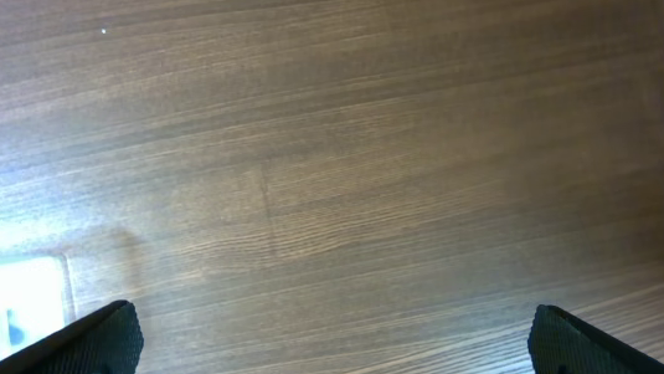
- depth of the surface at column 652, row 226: 42.3 cm
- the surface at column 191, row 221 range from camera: 40.9 cm
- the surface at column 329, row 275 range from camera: 40.8 cm
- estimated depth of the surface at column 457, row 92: 43.1 cm
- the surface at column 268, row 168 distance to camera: 41.6 cm
